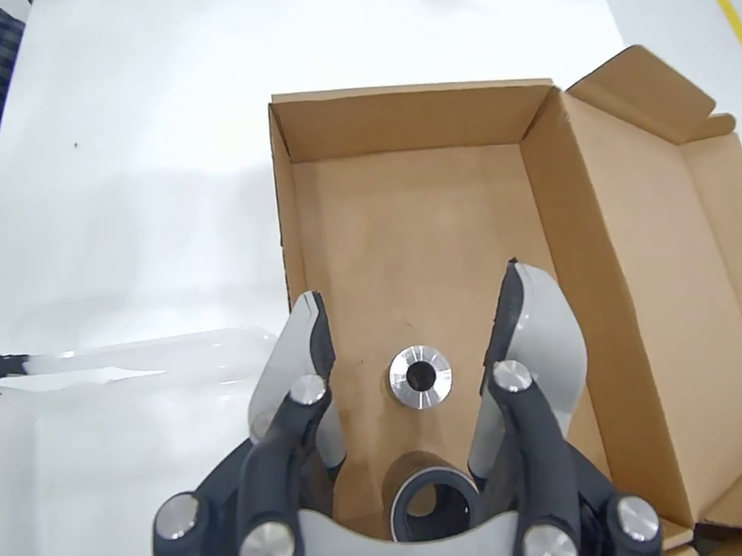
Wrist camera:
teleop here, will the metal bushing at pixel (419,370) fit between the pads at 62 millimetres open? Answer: Yes
